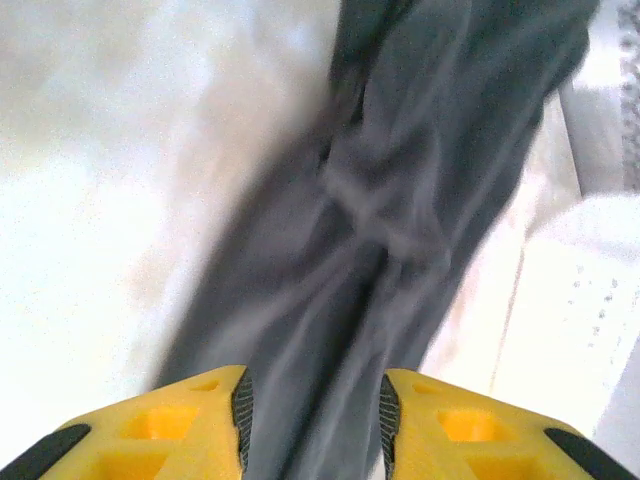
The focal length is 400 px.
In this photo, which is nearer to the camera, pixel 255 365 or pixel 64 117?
pixel 64 117

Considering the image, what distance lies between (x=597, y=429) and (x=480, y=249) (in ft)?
1.533

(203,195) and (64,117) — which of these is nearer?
(64,117)

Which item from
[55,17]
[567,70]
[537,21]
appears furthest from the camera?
[567,70]

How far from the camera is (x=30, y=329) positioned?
0.414ft

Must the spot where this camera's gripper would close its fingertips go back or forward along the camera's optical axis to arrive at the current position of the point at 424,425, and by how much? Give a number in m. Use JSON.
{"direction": "back", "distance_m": 0.029}

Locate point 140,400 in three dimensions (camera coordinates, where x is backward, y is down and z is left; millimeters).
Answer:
(-73, 29, 32)

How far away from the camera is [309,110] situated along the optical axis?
0.574ft

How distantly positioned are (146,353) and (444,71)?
195 mm

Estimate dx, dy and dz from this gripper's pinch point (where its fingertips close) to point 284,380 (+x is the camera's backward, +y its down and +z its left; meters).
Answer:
(-0.126, 0.042, 0.017)

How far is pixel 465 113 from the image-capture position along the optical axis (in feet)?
0.799

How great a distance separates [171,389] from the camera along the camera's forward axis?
0.255 ft

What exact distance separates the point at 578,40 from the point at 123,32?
0.939ft

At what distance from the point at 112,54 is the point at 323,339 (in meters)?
0.172

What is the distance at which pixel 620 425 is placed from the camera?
0.579 metres

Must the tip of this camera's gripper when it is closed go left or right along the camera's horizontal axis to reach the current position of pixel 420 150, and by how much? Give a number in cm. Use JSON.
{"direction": "right", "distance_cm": 5.5}

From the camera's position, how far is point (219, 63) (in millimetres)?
141

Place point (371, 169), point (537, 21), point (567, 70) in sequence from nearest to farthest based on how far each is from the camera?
point (371, 169) < point (537, 21) < point (567, 70)

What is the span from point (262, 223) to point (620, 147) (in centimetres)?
48.3

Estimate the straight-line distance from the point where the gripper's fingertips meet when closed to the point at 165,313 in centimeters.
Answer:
8.8

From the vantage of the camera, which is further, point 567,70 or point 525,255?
point 525,255

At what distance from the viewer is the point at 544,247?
1.332ft

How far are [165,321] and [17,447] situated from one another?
62mm

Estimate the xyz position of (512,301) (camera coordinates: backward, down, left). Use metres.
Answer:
(-0.451, 0.067, -0.230)

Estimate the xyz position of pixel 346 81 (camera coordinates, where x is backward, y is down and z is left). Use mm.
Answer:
(-184, -76, -16)

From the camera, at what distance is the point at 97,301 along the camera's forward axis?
0.138 m

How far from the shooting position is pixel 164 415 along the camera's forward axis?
0.236ft
